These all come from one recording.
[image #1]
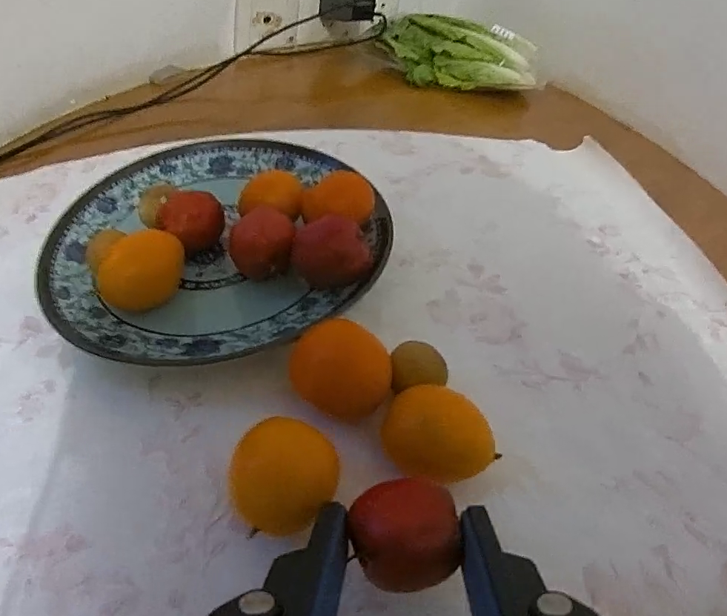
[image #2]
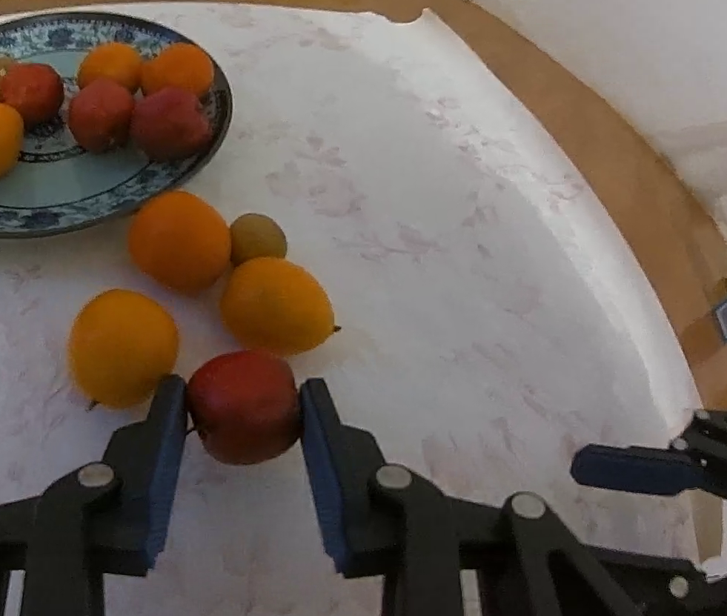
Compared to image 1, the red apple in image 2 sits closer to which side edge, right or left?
Left
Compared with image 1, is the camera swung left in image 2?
No
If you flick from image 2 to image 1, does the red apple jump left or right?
Right
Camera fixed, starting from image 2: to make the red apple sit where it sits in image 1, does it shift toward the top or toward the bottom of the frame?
Toward the bottom
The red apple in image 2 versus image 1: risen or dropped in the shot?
Risen
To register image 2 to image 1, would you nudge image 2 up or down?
Down
